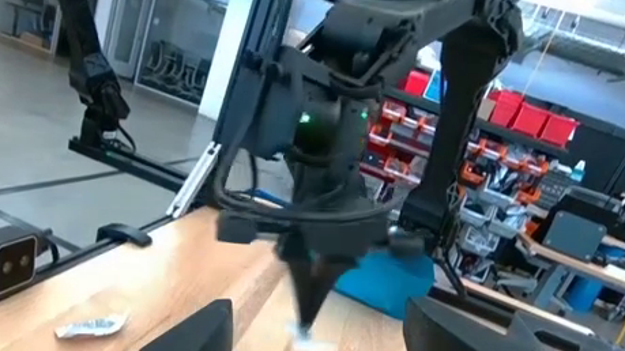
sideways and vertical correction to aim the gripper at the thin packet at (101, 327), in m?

Left: 0.157m, down: 0.144m.

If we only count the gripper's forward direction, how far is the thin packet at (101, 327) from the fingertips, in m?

0.223m.

